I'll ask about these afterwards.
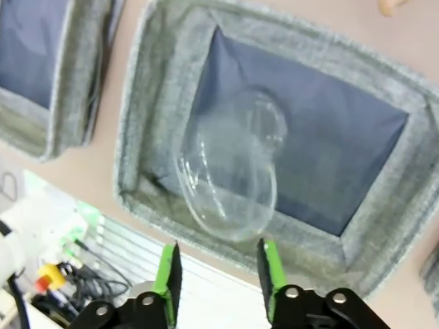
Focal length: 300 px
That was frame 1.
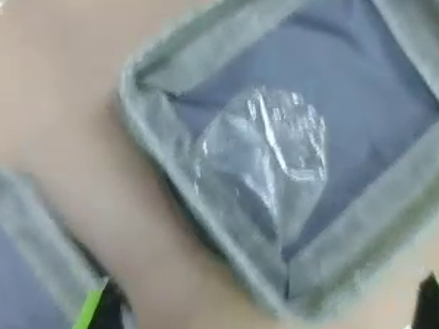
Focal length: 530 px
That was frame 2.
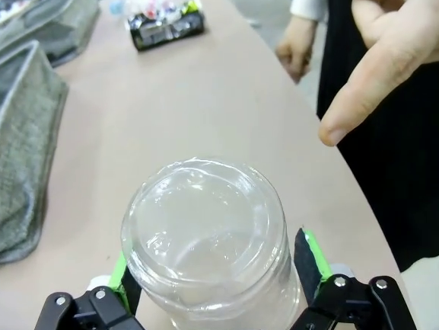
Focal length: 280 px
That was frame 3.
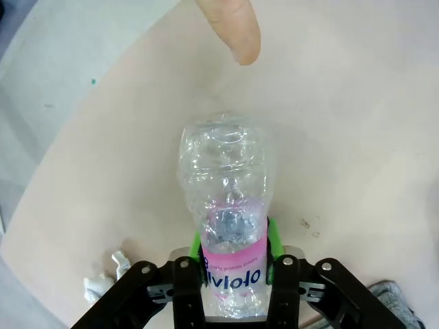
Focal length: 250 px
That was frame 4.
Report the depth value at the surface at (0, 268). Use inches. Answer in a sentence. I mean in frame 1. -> The depth is 16.1 inches.
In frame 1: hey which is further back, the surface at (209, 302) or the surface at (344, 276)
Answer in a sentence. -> The surface at (209, 302) lies farther out.
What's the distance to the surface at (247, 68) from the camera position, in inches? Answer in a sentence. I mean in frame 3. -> The camera is 12.7 inches from the surface at (247, 68).
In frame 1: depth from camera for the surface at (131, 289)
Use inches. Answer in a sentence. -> The camera is 26.1 inches from the surface at (131, 289).
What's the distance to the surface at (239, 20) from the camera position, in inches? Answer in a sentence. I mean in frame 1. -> It's 10.3 inches away.
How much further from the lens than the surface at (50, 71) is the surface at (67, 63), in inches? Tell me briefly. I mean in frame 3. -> Roughly 5.1 inches farther from the camera.
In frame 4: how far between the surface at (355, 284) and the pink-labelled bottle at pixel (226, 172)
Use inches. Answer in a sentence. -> That's roughly 2.9 inches.
